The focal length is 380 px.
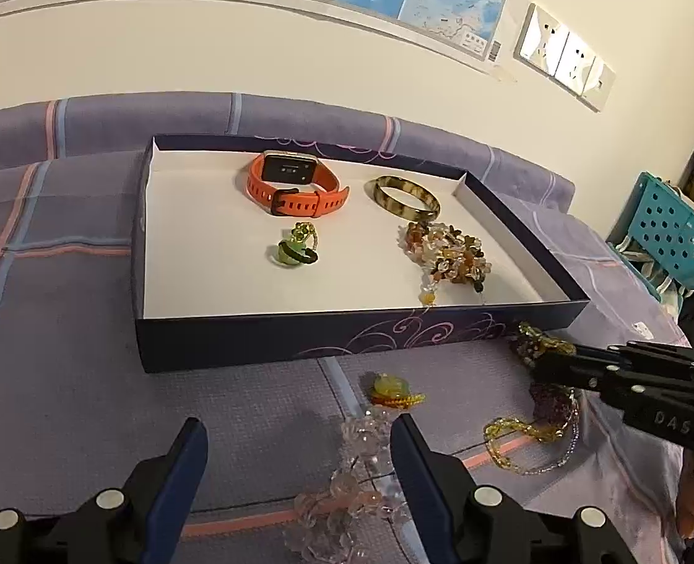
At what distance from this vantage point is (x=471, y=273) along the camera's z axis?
25.6 centimetres

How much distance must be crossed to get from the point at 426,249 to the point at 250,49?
246 millimetres

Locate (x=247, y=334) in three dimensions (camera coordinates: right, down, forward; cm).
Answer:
(-3.8, 2.0, 14.2)

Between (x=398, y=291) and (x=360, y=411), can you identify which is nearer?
(x=360, y=411)

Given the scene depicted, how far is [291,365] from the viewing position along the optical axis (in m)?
0.164

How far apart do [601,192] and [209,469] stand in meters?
0.870

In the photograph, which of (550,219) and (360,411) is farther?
(550,219)

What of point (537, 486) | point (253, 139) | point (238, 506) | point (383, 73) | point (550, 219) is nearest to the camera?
point (238, 506)

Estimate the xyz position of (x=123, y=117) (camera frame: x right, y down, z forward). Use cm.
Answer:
(-18.8, -15.2, 27.1)

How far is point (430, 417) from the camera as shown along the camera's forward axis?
16.6 centimetres

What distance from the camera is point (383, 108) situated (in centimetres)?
40.1

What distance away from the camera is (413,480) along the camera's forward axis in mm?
90

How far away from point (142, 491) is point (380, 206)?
27.2cm

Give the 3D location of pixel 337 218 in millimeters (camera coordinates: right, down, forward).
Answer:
(-6, -46, 270)

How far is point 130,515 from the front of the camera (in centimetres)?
6.0

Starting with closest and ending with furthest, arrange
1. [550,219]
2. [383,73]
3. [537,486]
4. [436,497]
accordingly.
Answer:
1. [436,497]
2. [537,486]
3. [383,73]
4. [550,219]

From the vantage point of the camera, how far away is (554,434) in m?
0.181

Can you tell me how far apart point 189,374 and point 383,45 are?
1.225 feet

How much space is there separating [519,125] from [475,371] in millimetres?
442

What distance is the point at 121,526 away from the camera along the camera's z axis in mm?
56

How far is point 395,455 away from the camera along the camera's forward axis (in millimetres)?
106

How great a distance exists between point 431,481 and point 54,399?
5.40 inches

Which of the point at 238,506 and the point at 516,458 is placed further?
the point at 516,458
